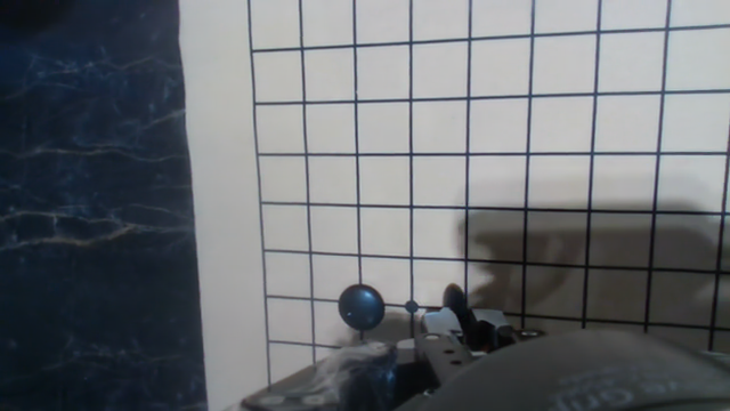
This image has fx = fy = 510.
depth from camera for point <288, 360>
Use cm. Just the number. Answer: 25.2
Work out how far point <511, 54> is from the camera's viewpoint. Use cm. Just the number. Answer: 20.4
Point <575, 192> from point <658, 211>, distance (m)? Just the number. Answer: 0.031
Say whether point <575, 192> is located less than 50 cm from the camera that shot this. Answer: yes
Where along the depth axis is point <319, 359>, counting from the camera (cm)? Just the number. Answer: 24.8
